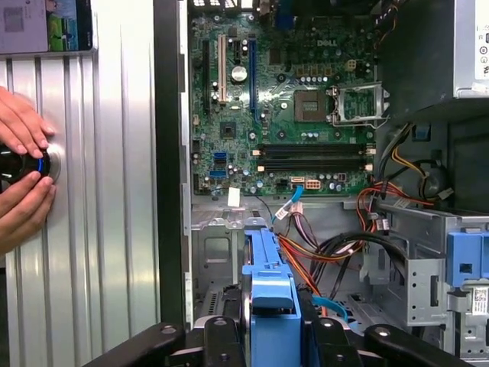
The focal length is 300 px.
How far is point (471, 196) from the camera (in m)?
0.365
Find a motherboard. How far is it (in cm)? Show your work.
Position in the image: (267, 138)
Edges: (282, 192), (283, 29)
Apparent size = √((283 - 282)² + (192 - 29)²) = 163 px
Actual size ≈ 21.5 cm
Depth = focal length · actual size / apparent size = 300 · 21.5 / 163 = 39.6 cm
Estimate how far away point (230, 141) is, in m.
0.402
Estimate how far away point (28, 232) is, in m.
0.393
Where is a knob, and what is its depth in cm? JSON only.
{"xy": [16, 166], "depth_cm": 37.4}
